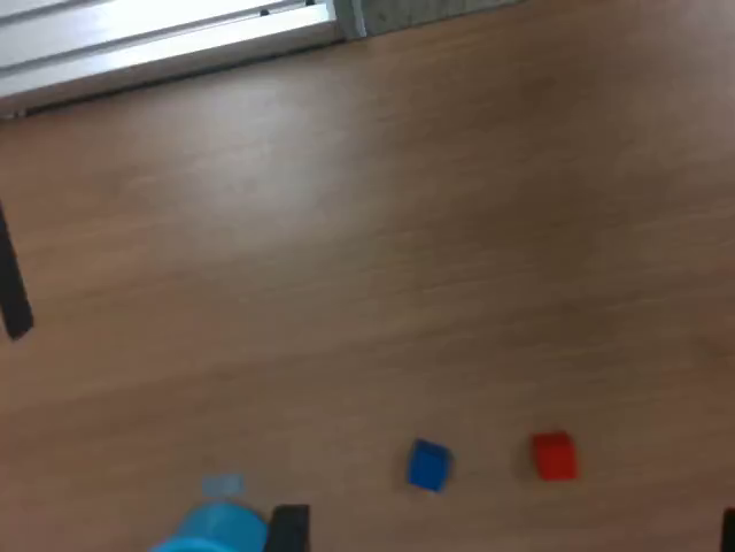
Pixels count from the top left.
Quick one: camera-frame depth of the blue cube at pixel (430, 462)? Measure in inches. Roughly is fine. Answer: 20 in.
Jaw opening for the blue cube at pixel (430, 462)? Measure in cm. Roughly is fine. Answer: My estimate is 3 cm.
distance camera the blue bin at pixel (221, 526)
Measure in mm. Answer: Estimated at 500 mm.
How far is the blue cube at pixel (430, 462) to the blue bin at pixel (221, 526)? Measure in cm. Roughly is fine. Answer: It comes to 15 cm.
